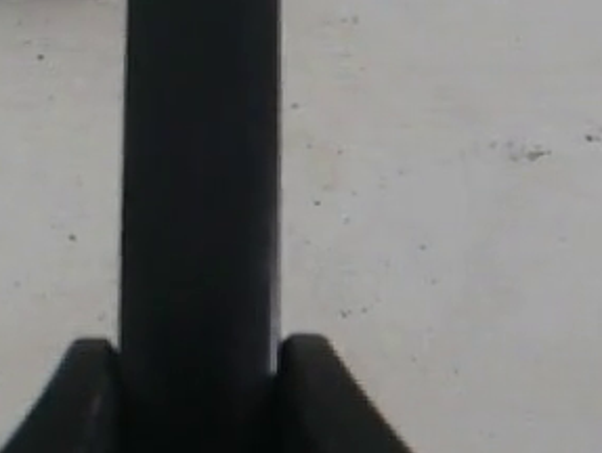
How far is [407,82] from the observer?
0.673ft

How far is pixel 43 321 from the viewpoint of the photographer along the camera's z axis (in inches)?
7.73

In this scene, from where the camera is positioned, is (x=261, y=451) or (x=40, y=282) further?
(x=40, y=282)

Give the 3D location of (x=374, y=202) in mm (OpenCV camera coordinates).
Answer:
(14, -5, 202)

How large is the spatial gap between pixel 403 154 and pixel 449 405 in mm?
48

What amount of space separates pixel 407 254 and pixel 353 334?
18mm

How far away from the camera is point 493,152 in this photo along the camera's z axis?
0.671 ft

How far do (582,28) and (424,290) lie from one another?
61mm

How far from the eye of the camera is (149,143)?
0.346 feet

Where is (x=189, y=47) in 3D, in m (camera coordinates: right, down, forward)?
(-0.012, -0.019, 0.106)

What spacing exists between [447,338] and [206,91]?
107 millimetres

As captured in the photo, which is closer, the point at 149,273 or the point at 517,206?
the point at 149,273

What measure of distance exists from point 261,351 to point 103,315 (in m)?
0.097

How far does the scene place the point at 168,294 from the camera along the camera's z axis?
10.5cm

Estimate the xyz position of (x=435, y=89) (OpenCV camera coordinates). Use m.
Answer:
(0.026, -0.027, 0.205)

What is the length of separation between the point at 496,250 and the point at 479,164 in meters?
0.017

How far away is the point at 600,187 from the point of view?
0.673 feet

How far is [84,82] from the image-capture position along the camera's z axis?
0.202 m

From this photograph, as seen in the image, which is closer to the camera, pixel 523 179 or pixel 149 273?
pixel 149 273

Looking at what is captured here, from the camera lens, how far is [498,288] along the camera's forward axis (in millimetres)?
202

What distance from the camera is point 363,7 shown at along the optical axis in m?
0.206
